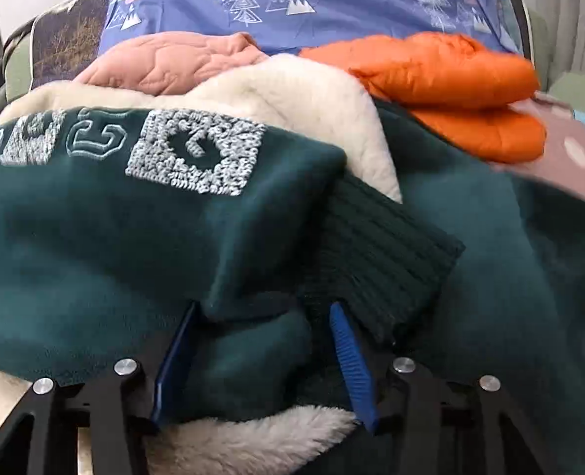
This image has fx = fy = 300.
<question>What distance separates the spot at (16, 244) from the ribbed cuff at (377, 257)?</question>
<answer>16.6 cm</answer>
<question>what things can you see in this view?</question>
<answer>a dark garment with pale lettering and a ribbed edge, cream fleecy fabric, some pink, orange and blue fabric, and the dark gripper fingers.</answer>
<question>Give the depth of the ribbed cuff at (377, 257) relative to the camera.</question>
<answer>10.3 cm</answer>
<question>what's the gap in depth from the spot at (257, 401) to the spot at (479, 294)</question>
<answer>3.0 cm</answer>
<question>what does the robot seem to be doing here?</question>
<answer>handling a pile of clothes</answer>
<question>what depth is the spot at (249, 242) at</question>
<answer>10.2 cm</answer>
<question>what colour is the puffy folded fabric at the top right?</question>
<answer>it's bright orange.</answer>
